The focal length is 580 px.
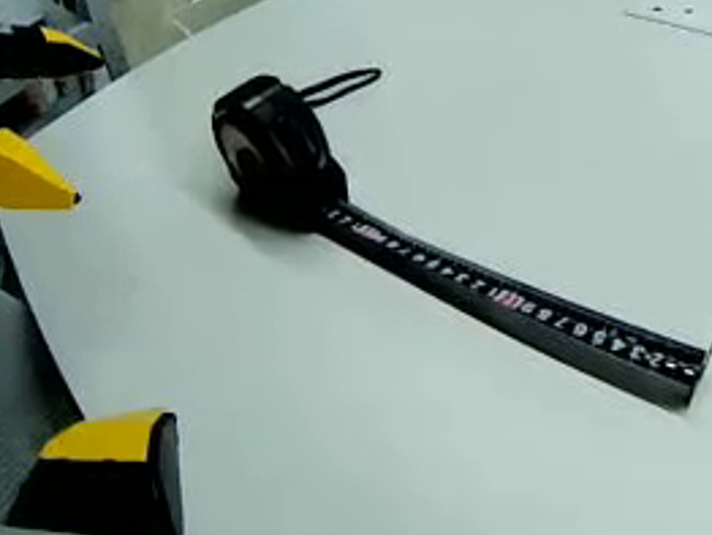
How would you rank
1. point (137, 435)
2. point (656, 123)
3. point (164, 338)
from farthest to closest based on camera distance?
point (656, 123)
point (164, 338)
point (137, 435)

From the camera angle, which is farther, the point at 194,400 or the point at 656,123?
the point at 656,123

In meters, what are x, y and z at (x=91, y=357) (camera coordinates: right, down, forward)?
(-0.168, 0.062, 0.333)

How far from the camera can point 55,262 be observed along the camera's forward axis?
406 millimetres

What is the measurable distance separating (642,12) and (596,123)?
215mm

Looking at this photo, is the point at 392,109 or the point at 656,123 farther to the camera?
the point at 392,109

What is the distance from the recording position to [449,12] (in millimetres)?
558

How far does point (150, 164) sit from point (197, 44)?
9.59 inches

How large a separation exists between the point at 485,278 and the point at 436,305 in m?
0.03

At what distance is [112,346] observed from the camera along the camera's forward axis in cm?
33.5

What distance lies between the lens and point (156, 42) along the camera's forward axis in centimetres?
287.5

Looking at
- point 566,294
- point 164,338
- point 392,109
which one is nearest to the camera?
point 566,294

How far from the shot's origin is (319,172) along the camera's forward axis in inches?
13.74

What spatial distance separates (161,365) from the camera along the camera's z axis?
12.48 inches

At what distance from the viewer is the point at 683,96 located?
1.225 ft

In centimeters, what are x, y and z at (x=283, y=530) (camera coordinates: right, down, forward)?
(-3.8, 11.7, 23.7)

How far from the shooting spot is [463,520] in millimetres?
221

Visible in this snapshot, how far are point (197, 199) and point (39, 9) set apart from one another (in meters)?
1.00

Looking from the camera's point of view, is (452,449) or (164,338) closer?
(452,449)

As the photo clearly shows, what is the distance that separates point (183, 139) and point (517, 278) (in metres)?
0.32

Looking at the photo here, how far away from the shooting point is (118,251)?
39.7 cm

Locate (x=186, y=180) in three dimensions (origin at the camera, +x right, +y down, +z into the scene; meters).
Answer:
(-0.137, -0.062, 0.441)

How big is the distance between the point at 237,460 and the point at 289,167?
0.17m
